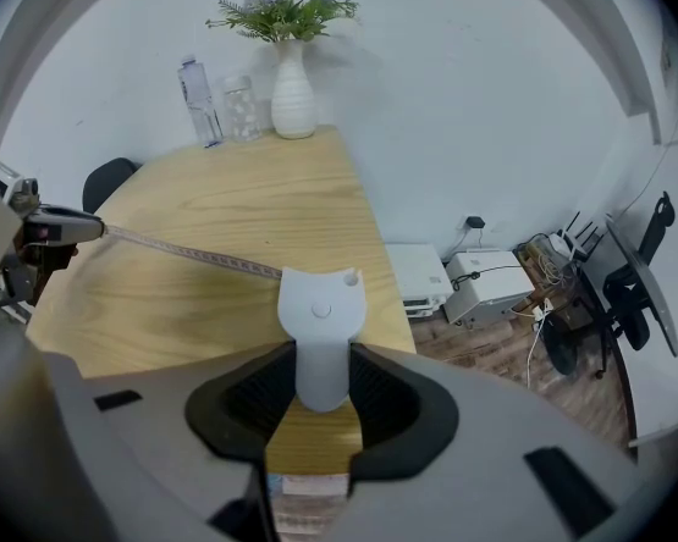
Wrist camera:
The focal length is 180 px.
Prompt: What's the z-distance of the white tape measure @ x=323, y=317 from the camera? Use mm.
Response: Maybe 111 mm.

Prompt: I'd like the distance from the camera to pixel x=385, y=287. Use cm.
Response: It's roughly 14.1 cm from the lens.

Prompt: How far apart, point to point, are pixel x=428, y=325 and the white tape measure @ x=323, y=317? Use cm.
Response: It comes to 94.8 cm.

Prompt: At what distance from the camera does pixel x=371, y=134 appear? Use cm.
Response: Estimated at 44.0 cm.

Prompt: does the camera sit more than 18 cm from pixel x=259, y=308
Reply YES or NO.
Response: NO

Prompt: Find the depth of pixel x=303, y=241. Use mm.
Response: Estimated at 167 mm.

